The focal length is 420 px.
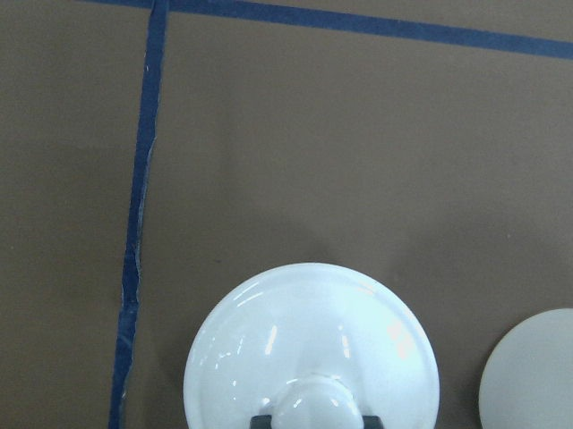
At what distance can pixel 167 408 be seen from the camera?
0.697 ft

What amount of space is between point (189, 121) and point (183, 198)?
1.58 inches

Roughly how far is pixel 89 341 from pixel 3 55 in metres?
0.152

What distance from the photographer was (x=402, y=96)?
0.733 feet

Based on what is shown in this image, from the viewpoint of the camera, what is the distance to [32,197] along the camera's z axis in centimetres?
21.1

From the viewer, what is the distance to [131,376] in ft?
0.694

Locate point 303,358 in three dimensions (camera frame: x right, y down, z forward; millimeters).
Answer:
(6, 54, 158)

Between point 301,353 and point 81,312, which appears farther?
point 81,312

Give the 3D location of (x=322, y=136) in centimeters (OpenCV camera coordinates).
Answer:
(1.9, -4.3, 22.0)

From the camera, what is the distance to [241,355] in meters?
0.161

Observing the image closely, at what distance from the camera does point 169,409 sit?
0.212m

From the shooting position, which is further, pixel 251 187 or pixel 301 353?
pixel 251 187

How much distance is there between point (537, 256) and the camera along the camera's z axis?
8.95 inches

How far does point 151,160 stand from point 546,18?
229mm

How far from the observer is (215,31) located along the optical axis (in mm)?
218

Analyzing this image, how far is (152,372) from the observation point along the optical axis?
21.2 cm

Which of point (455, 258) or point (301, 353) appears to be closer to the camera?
point (301, 353)

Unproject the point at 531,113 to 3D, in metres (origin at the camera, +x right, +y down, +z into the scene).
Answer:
(0.134, -0.057, 0.228)

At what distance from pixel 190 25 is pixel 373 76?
100 mm

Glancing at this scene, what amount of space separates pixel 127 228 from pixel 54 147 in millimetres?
56

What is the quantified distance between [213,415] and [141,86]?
0.529 feet
